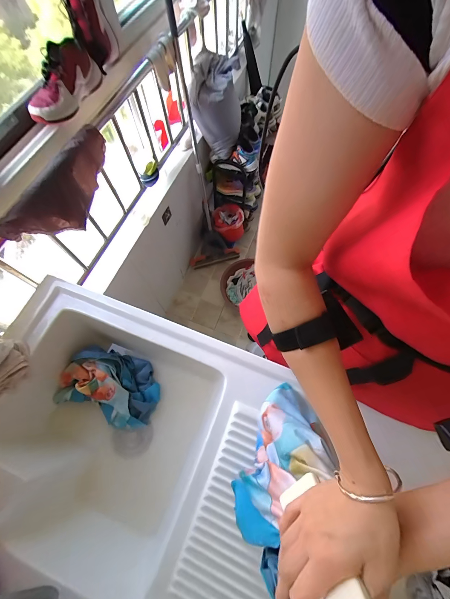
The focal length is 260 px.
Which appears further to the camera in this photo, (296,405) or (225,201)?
(225,201)

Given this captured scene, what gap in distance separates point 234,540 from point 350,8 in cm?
68.6

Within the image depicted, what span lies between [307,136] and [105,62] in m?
0.827

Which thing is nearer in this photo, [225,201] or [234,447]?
[234,447]

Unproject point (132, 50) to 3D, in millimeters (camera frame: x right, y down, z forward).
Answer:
(-267, -720, 752)

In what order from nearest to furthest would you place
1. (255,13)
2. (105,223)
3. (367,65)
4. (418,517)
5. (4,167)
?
1. (367,65)
2. (418,517)
3. (4,167)
4. (105,223)
5. (255,13)

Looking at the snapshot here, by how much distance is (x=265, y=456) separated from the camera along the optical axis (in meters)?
0.416

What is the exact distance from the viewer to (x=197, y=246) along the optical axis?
63.98 inches

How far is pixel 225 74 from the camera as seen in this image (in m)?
1.007

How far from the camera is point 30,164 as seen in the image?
61.4 centimetres

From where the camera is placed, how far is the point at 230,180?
1.394 metres

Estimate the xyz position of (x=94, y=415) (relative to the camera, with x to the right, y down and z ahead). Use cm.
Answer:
(-39.1, 34.8, 78.0)

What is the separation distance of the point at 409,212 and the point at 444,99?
2.42 inches

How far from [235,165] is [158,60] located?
22.08 inches

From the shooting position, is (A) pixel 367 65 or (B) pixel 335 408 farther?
(B) pixel 335 408

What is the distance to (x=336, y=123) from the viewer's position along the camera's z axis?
197 millimetres

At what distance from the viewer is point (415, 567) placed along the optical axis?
21.6cm

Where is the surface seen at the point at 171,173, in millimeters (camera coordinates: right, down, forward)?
(-224, -529, 1088)

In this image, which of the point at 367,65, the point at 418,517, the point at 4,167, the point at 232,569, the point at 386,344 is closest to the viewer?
the point at 367,65

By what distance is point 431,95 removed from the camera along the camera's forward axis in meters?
0.142

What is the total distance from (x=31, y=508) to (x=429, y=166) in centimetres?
82.5

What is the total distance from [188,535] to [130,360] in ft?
1.405

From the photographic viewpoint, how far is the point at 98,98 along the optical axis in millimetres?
695
